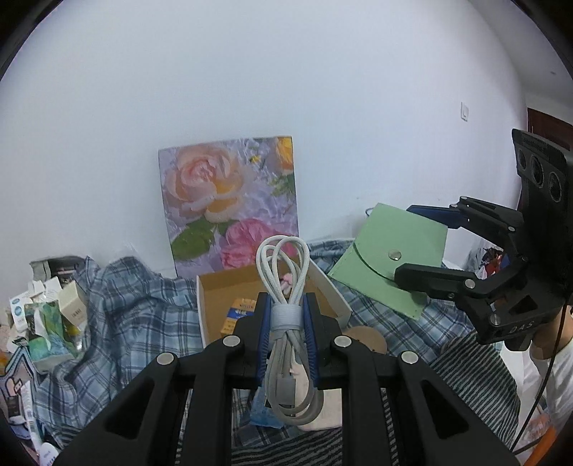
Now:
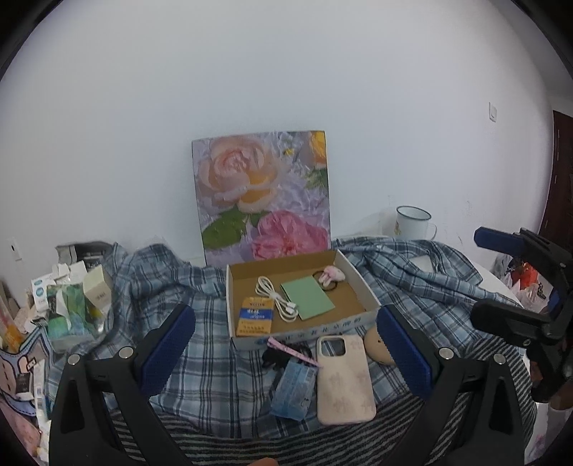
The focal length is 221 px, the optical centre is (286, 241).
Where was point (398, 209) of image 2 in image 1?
[367, 211]
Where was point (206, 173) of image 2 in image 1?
[173, 183]
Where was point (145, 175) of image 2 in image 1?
[113, 186]
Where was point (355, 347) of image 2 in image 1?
hidden
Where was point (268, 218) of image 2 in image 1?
[236, 226]
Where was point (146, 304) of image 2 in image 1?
[121, 319]
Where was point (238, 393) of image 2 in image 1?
hidden
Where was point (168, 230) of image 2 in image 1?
[138, 242]
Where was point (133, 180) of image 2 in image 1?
[102, 191]
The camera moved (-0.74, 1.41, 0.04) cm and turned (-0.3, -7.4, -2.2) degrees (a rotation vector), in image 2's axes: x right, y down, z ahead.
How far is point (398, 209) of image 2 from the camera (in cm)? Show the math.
In image 1: (367, 211)
Lens distortion: too large to triangulate
Depth ≈ 58.2 cm
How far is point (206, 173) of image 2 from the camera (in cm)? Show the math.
In image 1: (173, 183)
Lens distortion: too large to triangulate
Depth ≈ 43.9 cm
